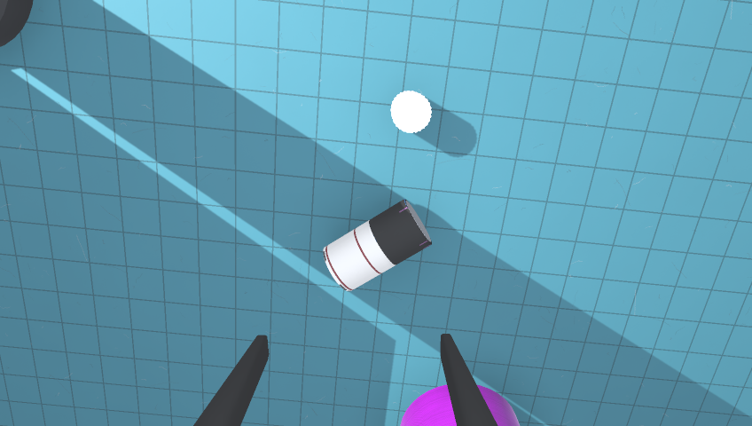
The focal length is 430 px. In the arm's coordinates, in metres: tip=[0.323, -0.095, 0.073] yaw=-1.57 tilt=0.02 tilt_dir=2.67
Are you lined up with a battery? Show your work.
Battery: at (376, 246)
Spot straight below the gripper: (364, 245)
Offset right in the image ≈ 0.007 m
Offset up in the image ≈ 0.000 m
Image right, in the arm's axes = (cos(yaw), sin(yaw)) = (cos(-1.57), sin(-1.57)) = (0.001, -1.000)
Image up, in the arm's axes = (-sin(yaw), cos(yaw)) = (1.000, 0.001)
Move = offset right · image right + offset up · image up = 0.007 · (0.001, -1.000) + 0.000 · (1.000, 0.001) = (0.000, -0.007) m
New position = tip + move = (0.323, -0.095) + (0.000, -0.007) = (0.323, -0.102) m
Distance to move = √(0.000² + (-0.007)²) = 0.007 m
Lined up (within 0.02 m)? 0.007 < 0.02, so yes
